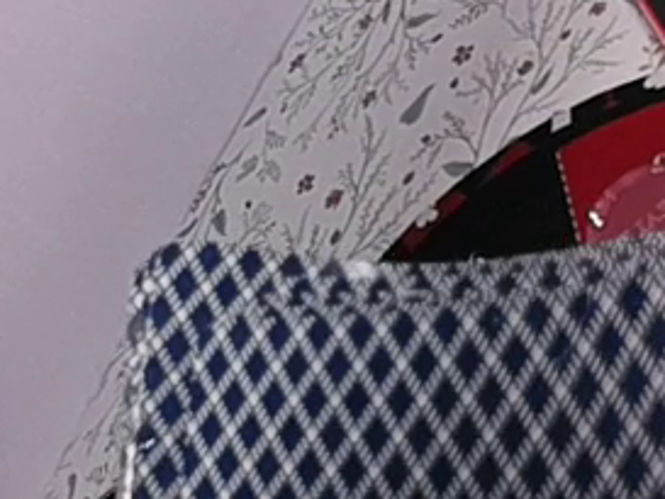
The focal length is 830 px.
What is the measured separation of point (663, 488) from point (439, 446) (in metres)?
0.017

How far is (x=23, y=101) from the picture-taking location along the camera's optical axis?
1.947ft

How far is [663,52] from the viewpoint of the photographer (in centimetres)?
39.9

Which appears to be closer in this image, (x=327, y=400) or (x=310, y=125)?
(x=327, y=400)

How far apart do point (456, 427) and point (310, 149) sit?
54.2cm

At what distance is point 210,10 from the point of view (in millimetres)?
670

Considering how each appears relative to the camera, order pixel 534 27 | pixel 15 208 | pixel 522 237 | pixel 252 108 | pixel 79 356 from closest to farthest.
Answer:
pixel 522 237 < pixel 534 27 < pixel 15 208 < pixel 79 356 < pixel 252 108

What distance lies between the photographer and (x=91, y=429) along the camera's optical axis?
637 mm

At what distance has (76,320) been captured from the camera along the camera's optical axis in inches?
25.45

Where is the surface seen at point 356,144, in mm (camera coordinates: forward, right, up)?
(556, 16, 70)

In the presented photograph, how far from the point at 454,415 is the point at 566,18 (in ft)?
1.474

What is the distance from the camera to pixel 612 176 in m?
0.388

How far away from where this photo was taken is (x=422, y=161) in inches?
19.58

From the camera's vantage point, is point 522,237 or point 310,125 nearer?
point 522,237

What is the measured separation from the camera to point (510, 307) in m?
0.062

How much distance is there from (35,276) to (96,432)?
0.131 meters

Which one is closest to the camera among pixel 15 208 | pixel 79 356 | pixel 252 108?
pixel 15 208

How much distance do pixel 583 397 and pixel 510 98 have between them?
43.3cm

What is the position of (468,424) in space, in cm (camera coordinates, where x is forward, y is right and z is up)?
(6.1, 1.0, -1.3)

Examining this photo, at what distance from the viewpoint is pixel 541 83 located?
0.454 meters

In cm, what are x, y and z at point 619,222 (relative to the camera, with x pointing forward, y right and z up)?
(36.5, 13.1, 1.2)

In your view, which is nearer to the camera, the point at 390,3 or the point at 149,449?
the point at 149,449
